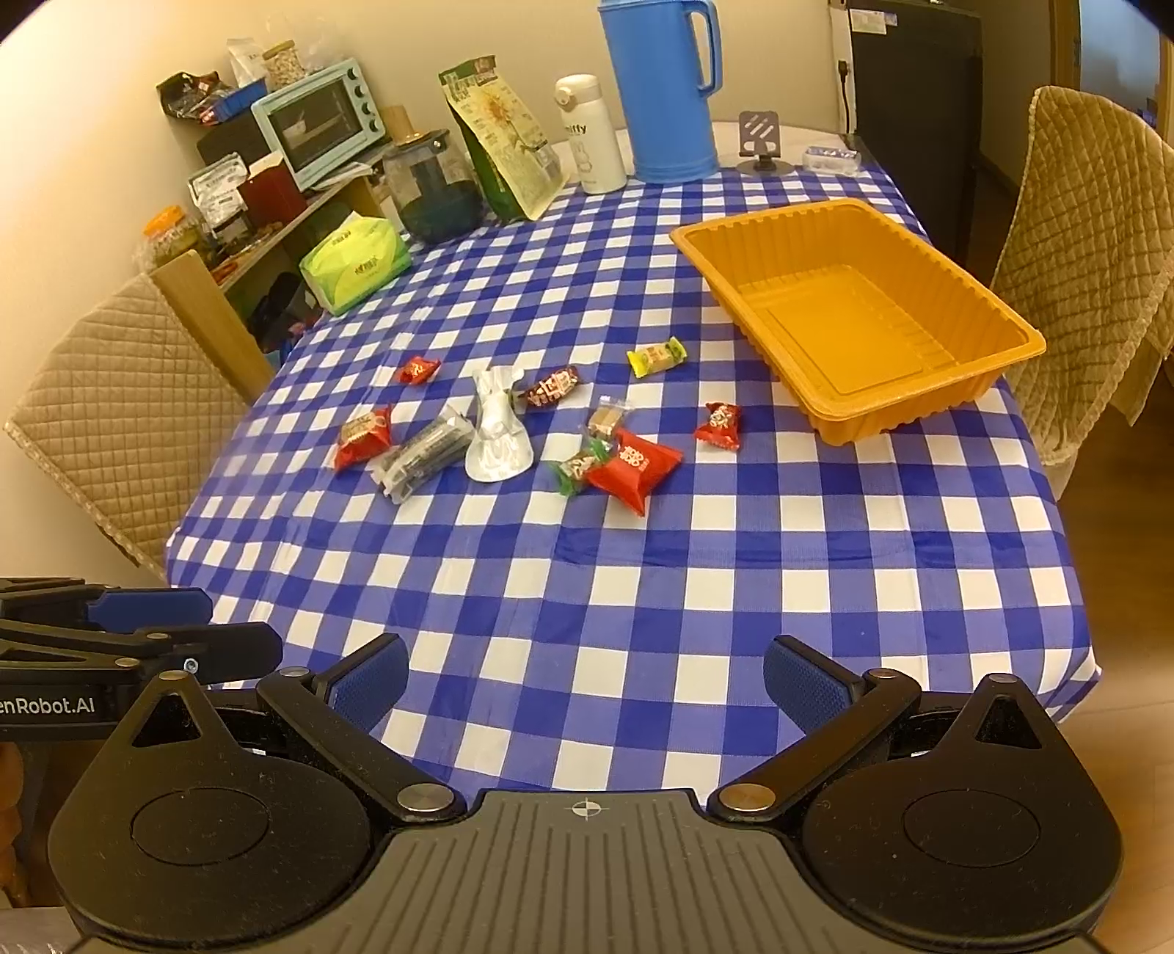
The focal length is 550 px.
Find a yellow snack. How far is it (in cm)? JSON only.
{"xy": [650, 359], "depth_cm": 43.5}
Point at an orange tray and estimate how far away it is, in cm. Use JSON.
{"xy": [874, 329], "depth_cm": 41.8}
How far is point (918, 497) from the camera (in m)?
0.315
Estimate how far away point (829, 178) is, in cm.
62.9
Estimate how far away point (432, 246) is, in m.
0.727
